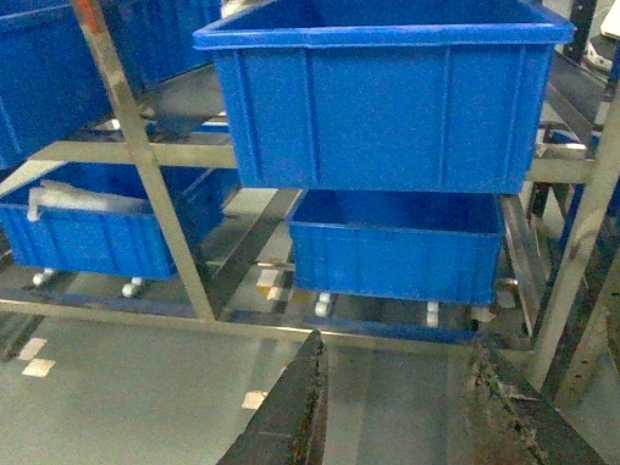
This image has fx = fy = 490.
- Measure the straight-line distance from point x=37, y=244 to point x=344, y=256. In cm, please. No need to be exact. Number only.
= 74
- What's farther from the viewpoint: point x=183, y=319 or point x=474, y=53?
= point x=183, y=319
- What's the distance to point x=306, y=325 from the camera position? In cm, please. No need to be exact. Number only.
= 101
